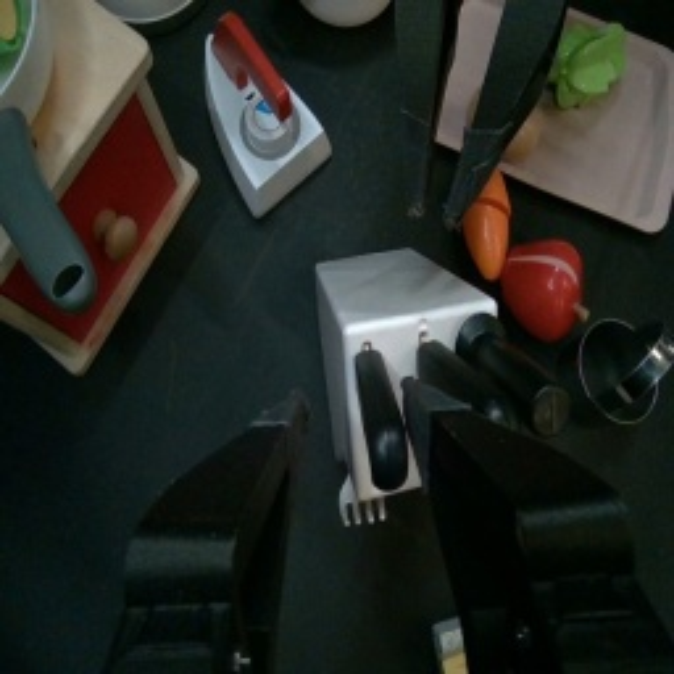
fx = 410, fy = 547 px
[request] Please tell me whether the spot at pixel column 122, row 364 or the spot at pixel column 317, row 77 is farther from the camera.
[reply] the spot at pixel column 317, row 77
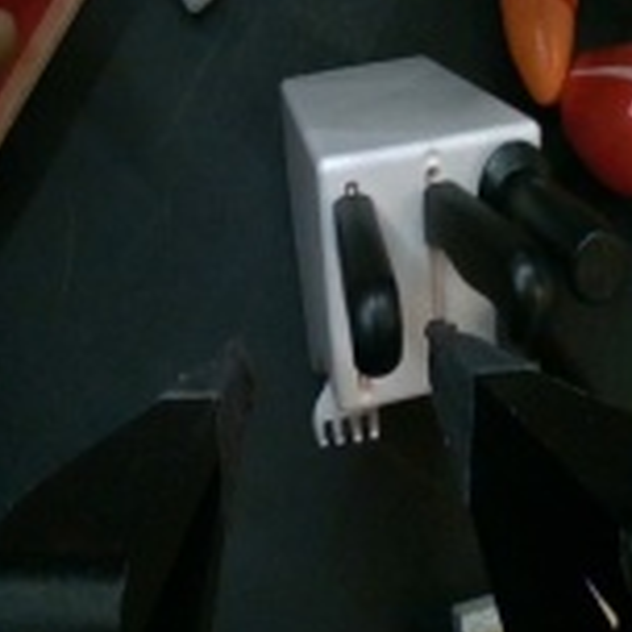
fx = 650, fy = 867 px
[request] Please tell me whether the white knife block located at column 409, row 193 or the carrot located at column 534, row 10 is farther from the camera.
[reply] the carrot
